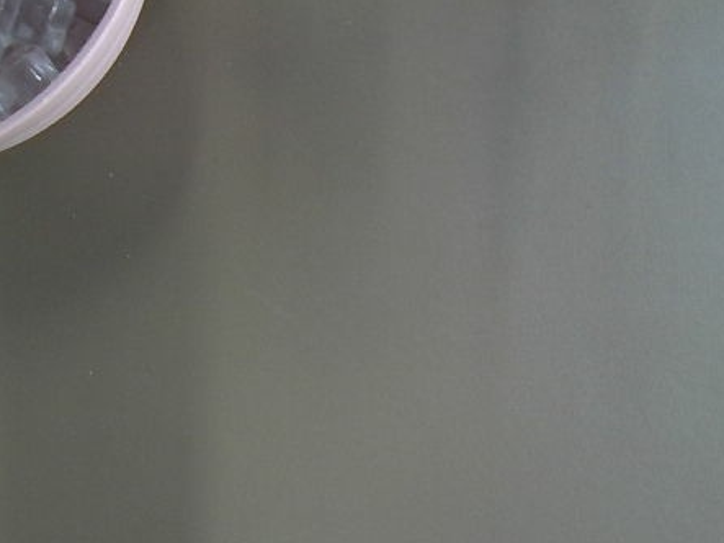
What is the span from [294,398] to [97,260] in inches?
4.19

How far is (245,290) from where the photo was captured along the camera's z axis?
334mm

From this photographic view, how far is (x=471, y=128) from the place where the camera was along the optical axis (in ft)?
1.112

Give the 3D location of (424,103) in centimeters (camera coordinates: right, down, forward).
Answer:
(2.7, -7.4, 33.8)

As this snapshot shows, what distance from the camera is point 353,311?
0.336 meters

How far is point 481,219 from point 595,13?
4.07 inches

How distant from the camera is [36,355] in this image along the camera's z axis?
12.98 inches

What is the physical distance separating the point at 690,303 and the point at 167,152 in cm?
24.2

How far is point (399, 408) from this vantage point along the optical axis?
1.105 ft

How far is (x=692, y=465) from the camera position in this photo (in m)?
0.342

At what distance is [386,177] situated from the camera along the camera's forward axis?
0.337m

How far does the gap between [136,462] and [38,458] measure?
44 millimetres

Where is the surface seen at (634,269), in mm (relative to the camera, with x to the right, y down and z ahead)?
(122, -1, 342)

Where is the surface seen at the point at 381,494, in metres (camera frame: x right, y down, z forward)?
(0.009, 0.100, 0.336)

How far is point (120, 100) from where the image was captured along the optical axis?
13.09 inches

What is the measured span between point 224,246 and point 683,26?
22.5cm

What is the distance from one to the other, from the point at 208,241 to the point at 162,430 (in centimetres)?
8.7

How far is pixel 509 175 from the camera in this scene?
340mm
